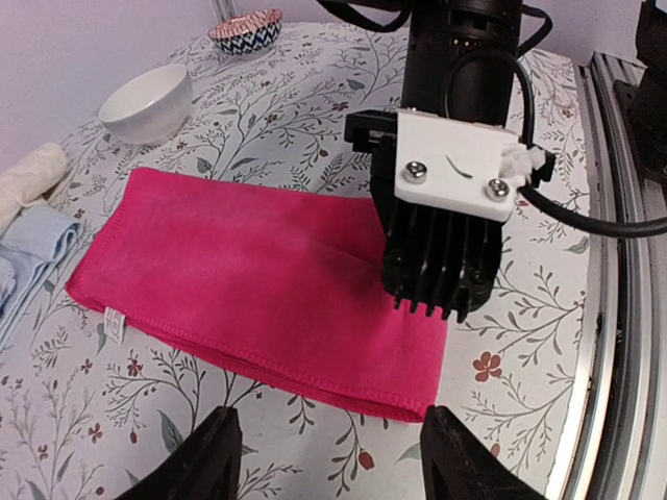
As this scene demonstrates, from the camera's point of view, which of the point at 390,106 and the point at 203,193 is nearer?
the point at 203,193

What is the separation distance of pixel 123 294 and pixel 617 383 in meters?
0.358

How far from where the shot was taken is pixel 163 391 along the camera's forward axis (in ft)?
0.663

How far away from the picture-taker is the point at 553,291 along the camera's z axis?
7.97 inches

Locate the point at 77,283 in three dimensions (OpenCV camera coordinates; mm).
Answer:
(-210, 32, 243)

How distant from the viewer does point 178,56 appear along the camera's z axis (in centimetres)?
56.5

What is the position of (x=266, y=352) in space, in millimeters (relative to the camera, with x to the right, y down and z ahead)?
(-37, 62, 197)

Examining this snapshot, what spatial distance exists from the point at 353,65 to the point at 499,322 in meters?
0.361

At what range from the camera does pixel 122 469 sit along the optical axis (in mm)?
171

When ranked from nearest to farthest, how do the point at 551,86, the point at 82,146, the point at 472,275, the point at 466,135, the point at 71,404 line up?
the point at 472,275
the point at 466,135
the point at 71,404
the point at 551,86
the point at 82,146

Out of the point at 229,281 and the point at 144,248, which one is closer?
the point at 229,281

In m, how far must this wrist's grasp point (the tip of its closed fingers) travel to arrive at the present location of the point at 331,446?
0.097

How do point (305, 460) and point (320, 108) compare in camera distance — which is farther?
point (320, 108)

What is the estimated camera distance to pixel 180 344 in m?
0.216

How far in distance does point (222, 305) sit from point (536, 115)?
35.4 cm

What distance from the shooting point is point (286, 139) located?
1.104 feet

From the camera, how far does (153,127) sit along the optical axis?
1.105ft

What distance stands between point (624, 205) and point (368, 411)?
10.87 inches

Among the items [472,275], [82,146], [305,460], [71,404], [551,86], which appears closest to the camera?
[472,275]

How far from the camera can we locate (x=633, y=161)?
257 mm

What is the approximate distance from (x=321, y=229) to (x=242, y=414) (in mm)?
132

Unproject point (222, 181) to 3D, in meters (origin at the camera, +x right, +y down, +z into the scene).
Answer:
(-0.093, -0.055, 0.296)

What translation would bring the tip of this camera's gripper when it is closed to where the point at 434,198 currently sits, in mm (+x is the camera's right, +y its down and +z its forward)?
(30, -65, 6)

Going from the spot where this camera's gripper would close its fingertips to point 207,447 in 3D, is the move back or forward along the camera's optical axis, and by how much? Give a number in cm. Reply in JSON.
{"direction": "back", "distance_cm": 2.3}

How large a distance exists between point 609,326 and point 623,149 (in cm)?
20.1

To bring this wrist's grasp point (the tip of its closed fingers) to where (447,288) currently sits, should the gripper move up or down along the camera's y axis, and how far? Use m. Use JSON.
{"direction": "up", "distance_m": 0.040}

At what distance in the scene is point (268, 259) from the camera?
0.775 ft
